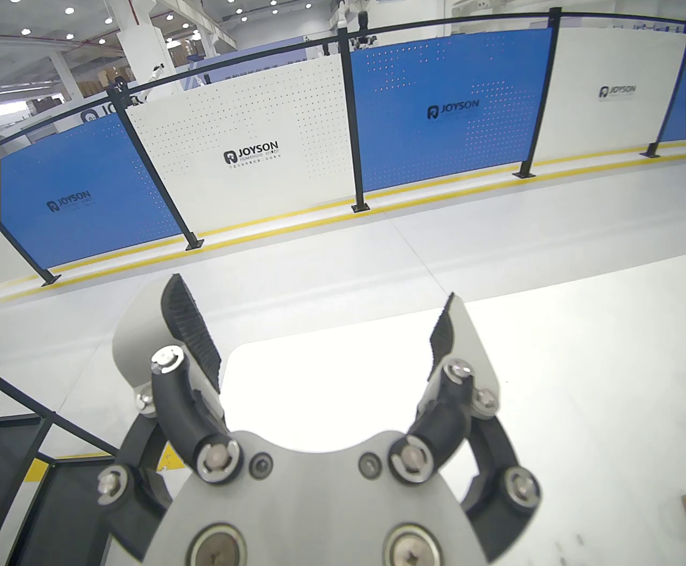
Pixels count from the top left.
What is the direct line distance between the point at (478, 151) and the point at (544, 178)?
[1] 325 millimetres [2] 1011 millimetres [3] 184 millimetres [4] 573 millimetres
4

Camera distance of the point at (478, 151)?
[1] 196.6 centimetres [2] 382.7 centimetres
1

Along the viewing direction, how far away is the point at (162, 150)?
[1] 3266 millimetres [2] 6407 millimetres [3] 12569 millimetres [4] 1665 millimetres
4

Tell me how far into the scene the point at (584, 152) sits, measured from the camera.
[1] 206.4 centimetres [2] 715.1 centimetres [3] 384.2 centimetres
1

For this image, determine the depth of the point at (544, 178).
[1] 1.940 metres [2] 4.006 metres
1

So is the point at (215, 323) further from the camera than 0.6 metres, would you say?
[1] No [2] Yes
2

